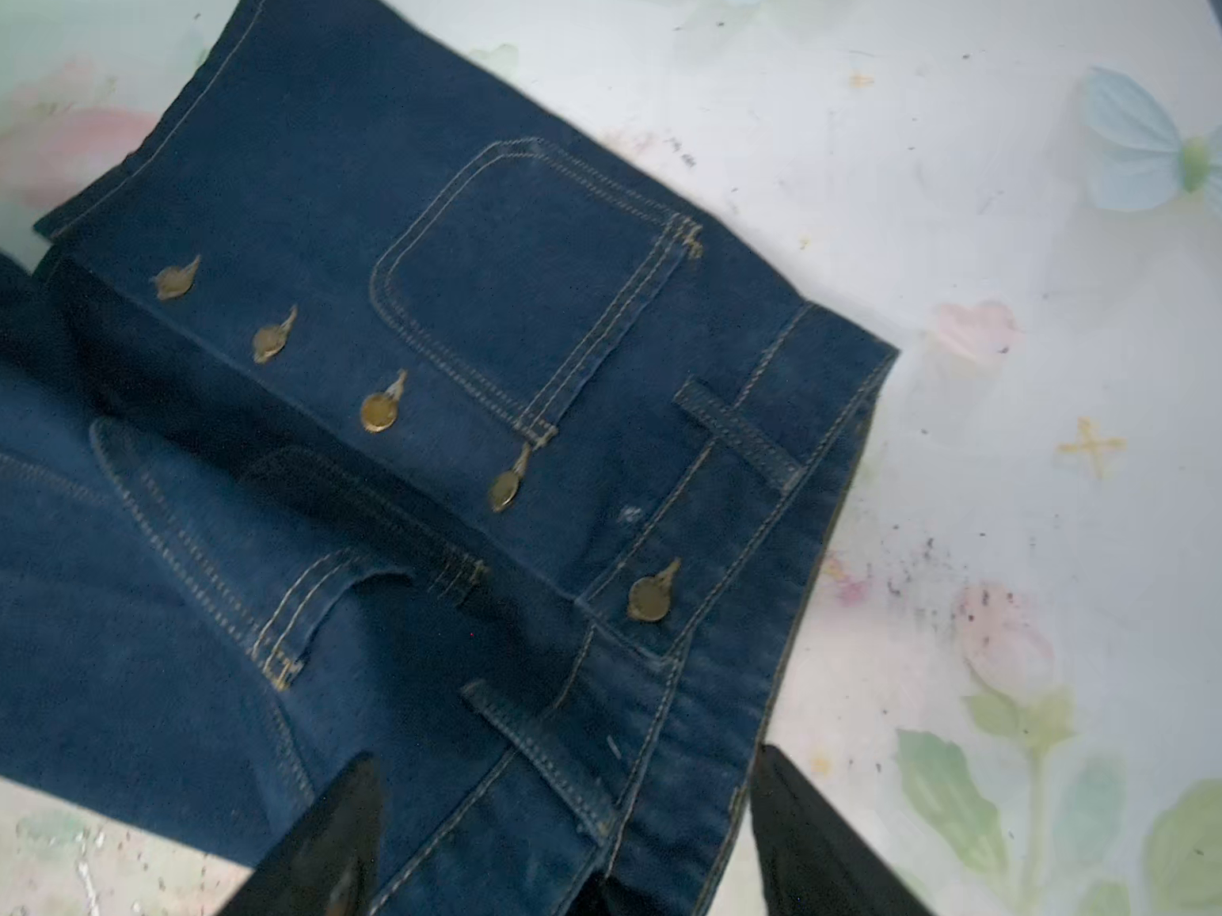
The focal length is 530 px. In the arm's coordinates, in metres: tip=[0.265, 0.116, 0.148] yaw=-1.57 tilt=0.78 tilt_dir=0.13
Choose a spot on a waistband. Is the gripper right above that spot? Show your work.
Waistband: pixel (713, 549)
Spot straight below the gripper: (594, 699)
Error right in the image ≈ 0.053 m
Error up in the image ≈ 0.057 m
Image right, in the arm's axes = (cos(yaw), sin(yaw)) = (cos(-1.57), sin(-1.57)) = (0.001, -1.000)
Image up, in the arm's axes = (-sin(yaw), cos(yaw)) = (1.000, 0.001)
Move = error right * image right + error up * image up = 0.053 * (0.001, -1.000) + 0.057 * (1.000, 0.001) = (0.057, -0.053) m
Goal = tip + move = (0.265, 0.116) + (0.057, -0.053) = (0.322, 0.063) m
Distance to move = sqrt(0.057^2 + (-0.053)^2) = 0.078 m
Lined up (within 0.02 m)? 0.078 >= 0.02, so no
